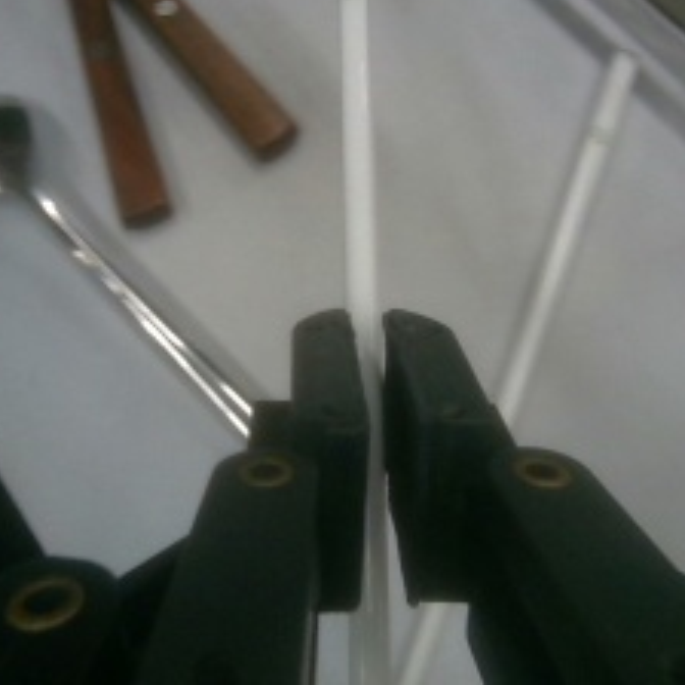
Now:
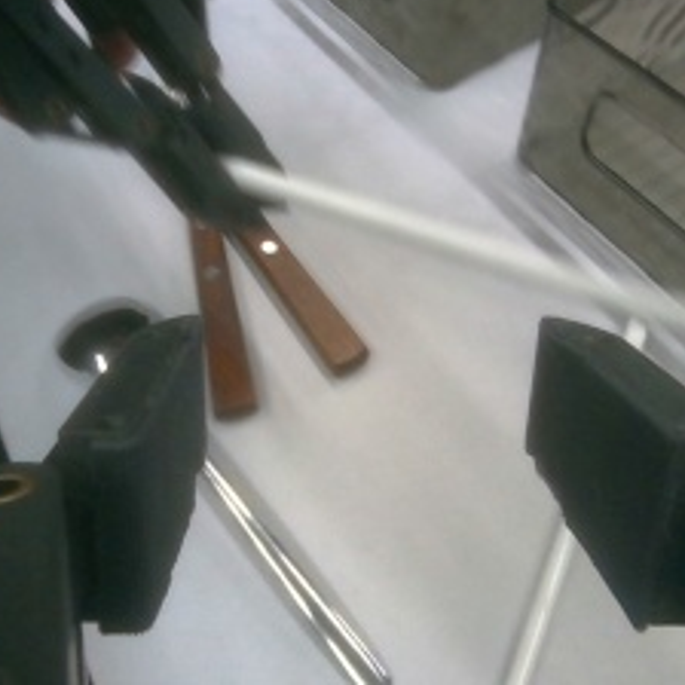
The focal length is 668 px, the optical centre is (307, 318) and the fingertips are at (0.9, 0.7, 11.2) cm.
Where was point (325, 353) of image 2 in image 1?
[246, 133]
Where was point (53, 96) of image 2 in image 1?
out of view
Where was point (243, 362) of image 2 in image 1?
[149, 157]
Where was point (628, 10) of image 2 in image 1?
out of view
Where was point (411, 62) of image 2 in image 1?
out of view
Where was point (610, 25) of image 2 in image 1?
out of view
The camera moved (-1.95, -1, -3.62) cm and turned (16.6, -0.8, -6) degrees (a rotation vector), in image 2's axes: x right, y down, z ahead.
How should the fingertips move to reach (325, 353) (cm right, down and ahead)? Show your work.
In image 1: (246, 133)
Lens distortion: small
Without the rotation = (246, 133) rotated by (-16.6, 0.8, 6) degrees = (267, 326)
Shift in x = 267 − 325 = -58 px
Pixels from centre = 267 − 307 = -40 px
Depth = (focal length × move right − pixels from centre × move ahead) ÷ shift = (668 × (-1.95) − (-40) × (-3.62)) ÷ (-58) = (-1302.6 − 144.8) ÷ (-58) = -1447.4 ÷ (-58) = 25.0 cm
Right of the camera = (x − centre x) × depth ÷ focal length = (325 − 307) × 25.0 ÷ 668 = 0.7 cm
Down from the camera = (y − centre y) × depth ÷ focal length = (353 − 318) × 25.0 ÷ 668 = 1.3 cm
From the fingertips = (right, down, depth) − fingertips = (0.7, 1.3, 25.0) − (0.9, 0.7, 11.2) = (-0.2, 0.6, 13.8) cm
Would the fingertips close on that exact spot? no
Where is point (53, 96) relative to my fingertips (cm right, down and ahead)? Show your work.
In image 1: out of view, so can't triangulate
Depth by eye ≈ 16.7 cm
Right of the camera = (x − centre x) × depth ÷ focal length = (53 − 307) × 16.7 ÷ 668 = -6.4 cm
Down from the camera = (y − centre y) × depth ÷ focal length = (96 − 318) × 16.7 ÷ 668 = -5.5 cm
From the fingertips = (right, down, depth) − fingertips = (-6.4, -5.5, 16.7) − (0.9, 0.7, 11.2) = (-7.3, -6.2, 5.5) cm
Would the fingertips close on that exact spot? no
